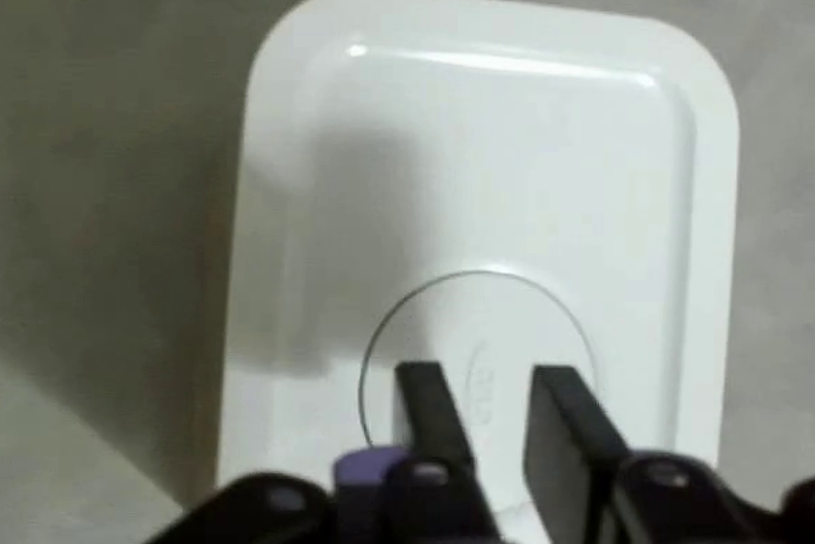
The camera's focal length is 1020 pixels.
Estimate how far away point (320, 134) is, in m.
0.198
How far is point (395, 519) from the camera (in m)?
0.117
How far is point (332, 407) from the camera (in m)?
0.200
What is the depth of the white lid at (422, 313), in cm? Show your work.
Actual span ≈ 10.5 cm
Edges: (229, 296), (726, 340)
Span in the image = √((726 - 229)² + (340 - 296)²) = 499 px
Distance from the camera = focal length × actual span / span in the image = 1020 × 10.5 / 499 = 21.5 cm
